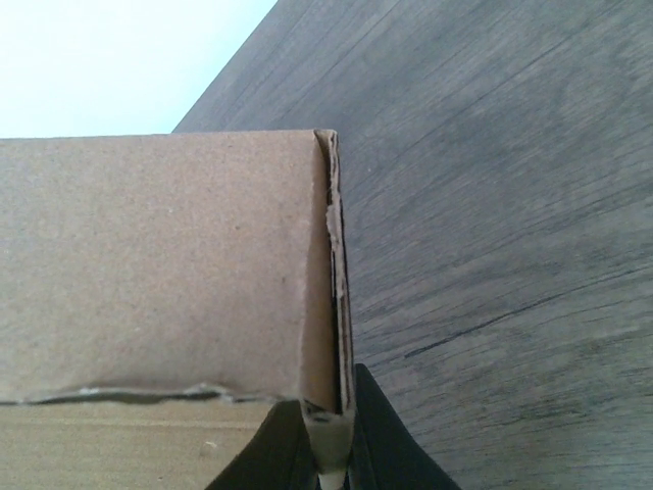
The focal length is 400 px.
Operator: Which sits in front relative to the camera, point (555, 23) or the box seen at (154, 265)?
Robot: The box seen at (154, 265).
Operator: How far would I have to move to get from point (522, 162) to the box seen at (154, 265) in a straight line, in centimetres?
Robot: Roughly 16.7 cm.
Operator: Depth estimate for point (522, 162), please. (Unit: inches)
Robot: Roughly 7.2 in.
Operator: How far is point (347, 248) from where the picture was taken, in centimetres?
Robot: Roughly 24.8 cm.
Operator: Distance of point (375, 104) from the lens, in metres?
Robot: Roughly 0.267 m.
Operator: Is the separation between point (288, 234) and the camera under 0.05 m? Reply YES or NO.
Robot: NO.
